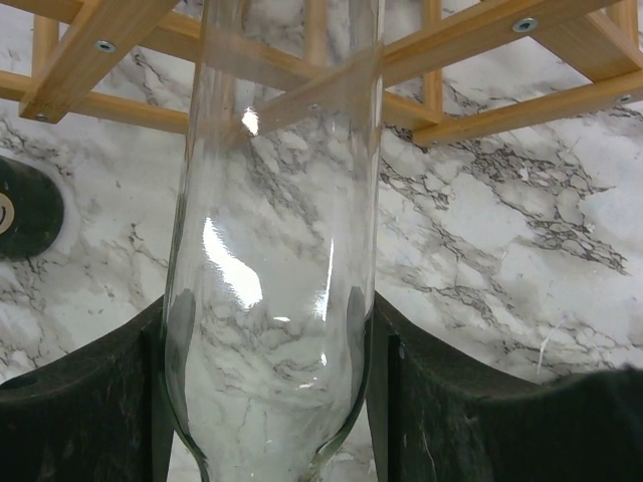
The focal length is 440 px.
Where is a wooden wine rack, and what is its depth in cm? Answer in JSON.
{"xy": [95, 38], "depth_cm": 16.4}
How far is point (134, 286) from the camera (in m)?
0.32
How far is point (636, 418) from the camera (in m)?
0.03
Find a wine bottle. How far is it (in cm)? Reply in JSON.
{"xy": [272, 251], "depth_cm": 10.7}
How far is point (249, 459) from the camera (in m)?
0.10
